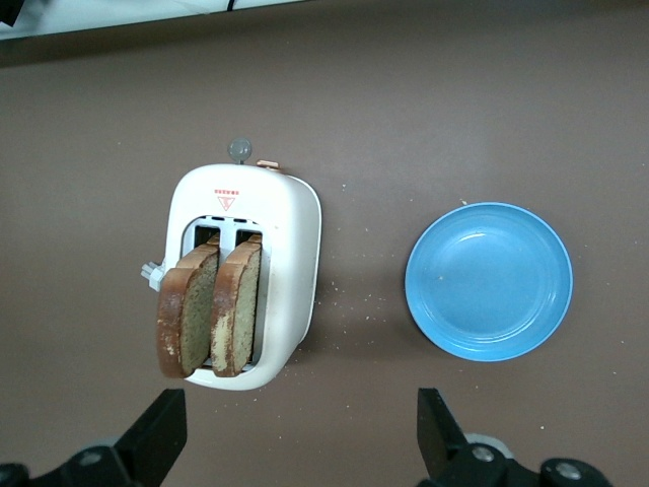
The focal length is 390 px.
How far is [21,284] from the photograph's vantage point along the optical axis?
1.900 ft

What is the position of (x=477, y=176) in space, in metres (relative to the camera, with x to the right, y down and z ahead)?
(0.188, -0.091, 0.494)

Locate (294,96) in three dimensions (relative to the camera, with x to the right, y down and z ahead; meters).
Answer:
(-0.044, -0.197, 0.511)

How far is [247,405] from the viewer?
55.4 centimetres

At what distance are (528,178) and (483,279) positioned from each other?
138 millimetres

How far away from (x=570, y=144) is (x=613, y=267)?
0.161 metres

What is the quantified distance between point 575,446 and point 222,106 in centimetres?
64.5

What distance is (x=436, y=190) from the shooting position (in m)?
0.501

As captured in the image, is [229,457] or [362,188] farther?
[229,457]

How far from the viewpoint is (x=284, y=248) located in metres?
0.367

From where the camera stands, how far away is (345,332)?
0.529m

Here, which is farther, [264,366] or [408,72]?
[408,72]

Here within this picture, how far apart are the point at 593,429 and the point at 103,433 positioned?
686 mm

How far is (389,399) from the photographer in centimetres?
53.0

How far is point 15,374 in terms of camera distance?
59.4cm

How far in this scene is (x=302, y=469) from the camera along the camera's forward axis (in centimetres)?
55.3

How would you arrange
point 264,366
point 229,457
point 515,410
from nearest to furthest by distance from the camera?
1. point 264,366
2. point 515,410
3. point 229,457
